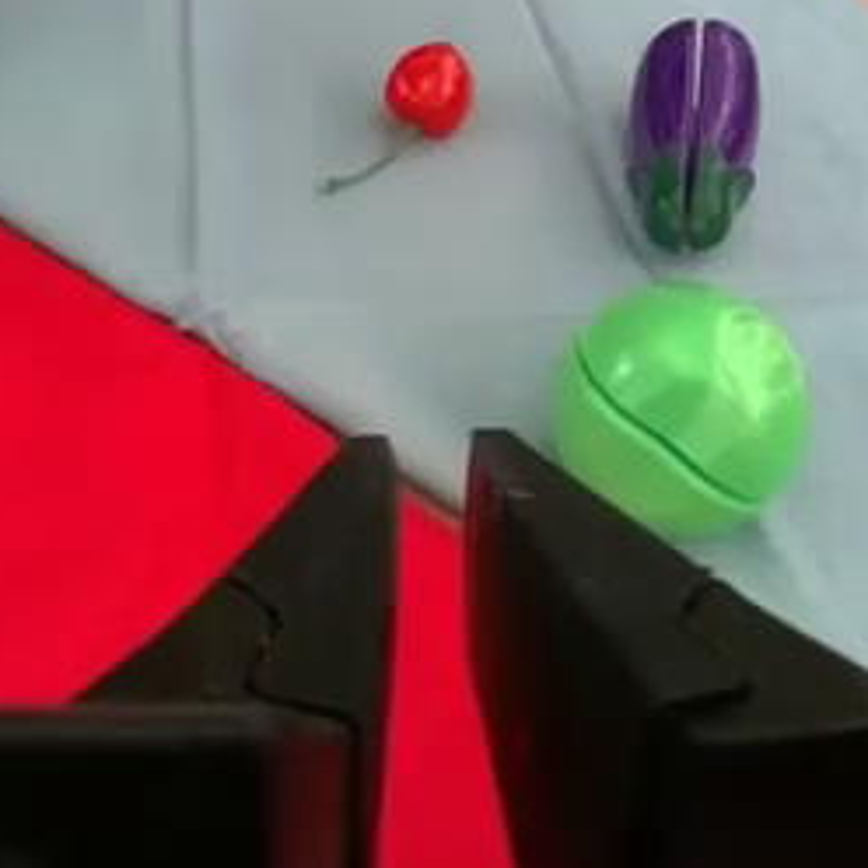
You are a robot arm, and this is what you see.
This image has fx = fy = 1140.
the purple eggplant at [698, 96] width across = 0.03m
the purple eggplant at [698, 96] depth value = 0.29m
